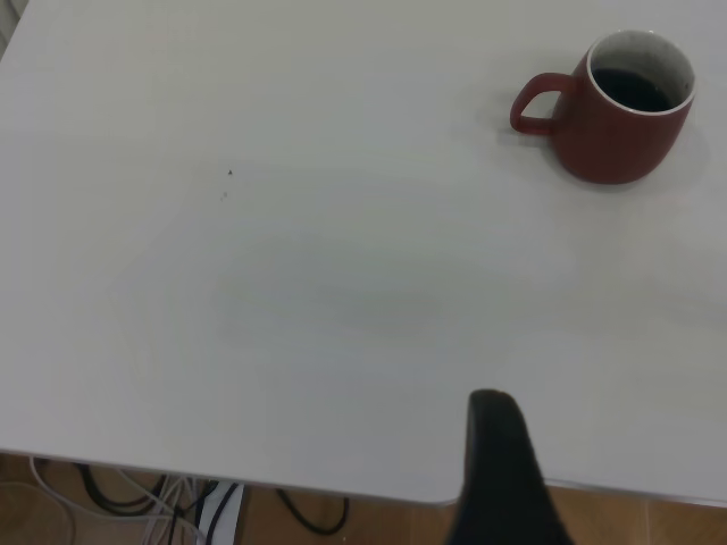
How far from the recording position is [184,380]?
18.88 inches

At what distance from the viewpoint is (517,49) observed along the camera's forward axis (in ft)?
2.01

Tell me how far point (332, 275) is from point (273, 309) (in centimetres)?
5.0

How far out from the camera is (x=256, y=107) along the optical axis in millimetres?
581

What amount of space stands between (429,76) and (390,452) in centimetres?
32.2

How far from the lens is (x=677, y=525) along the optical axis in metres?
1.42

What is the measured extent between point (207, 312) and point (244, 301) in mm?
28

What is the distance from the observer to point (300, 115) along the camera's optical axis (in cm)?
57.8

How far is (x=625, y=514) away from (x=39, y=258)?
1.28m

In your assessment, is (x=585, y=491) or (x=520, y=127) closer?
(x=585, y=491)

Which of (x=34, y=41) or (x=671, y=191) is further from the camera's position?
(x=34, y=41)

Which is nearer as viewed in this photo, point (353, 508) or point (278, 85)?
point (278, 85)

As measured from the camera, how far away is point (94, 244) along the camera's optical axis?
522mm

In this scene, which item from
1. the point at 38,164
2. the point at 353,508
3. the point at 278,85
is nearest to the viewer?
the point at 38,164

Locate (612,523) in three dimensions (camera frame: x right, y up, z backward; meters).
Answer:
(0.485, -0.490, -1.411)

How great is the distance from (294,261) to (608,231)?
24.1 centimetres

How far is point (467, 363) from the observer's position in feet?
1.60

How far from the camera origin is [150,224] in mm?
531

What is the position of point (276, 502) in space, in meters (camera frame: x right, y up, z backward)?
(-0.200, -0.469, -1.478)

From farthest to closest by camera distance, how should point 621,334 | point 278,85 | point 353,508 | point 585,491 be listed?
point 353,508 → point 278,85 → point 621,334 → point 585,491

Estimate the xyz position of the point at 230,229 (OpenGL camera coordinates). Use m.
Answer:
(-0.108, 0.039, -0.530)

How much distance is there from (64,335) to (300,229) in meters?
0.18

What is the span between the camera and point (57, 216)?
532mm
